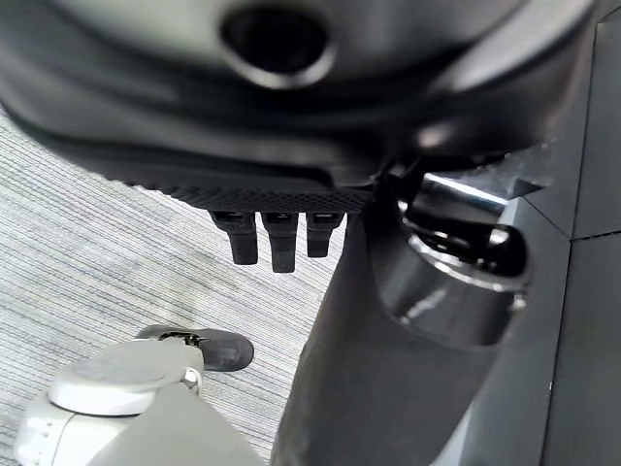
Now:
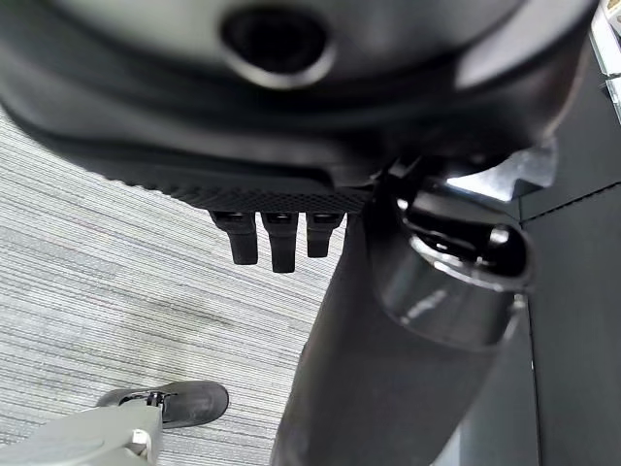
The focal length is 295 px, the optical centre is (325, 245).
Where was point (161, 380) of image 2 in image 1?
[197, 324]
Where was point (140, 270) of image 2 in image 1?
[192, 219]
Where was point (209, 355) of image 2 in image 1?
[242, 311]
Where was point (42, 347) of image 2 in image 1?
[97, 273]
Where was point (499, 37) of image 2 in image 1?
on the gripper
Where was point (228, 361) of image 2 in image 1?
[258, 320]
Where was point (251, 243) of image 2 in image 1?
on the gripper
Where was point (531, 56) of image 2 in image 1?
on the gripper
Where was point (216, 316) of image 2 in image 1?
[254, 276]
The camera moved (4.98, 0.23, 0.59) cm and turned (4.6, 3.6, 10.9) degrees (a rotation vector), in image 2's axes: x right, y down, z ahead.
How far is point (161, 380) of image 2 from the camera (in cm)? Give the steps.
Match in image 1: (197, 324)
Lens distortion: small
Without the rotation = (197, 324) rotated by (-4.6, -3.6, -10.9) degrees = (191, 379)
Disparity in x = 191 - 161 = 30 px
Pixels from centre = 191 - 325 = -134 px
Depth = (focal length × move right - pixels from centre × move ahead) / disparity = (295 × 4.98 - (-134) × 0.59) / 30 = (1469.1 - (-79.06)) / 30 = 1548.16 / 30 = 51.6 cm
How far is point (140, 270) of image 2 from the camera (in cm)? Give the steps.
Match in image 1: (192, 219)
Lens distortion: small
Without the rotation = (192, 219) rotated by (-4.6, -3.6, -10.9) degrees = (169, 270)
Disparity in x = 169 - 140 = 29 px
Pixels from centre = 169 - 325 = -156 px
Depth = (focal length × move right - pixels from centre × move ahead) / disparity = (295 × 4.98 - (-156) × 0.59) / 29 = (1469.1 - (-92.04)) / 29 = 1561.14 / 29 = 53.8 cm
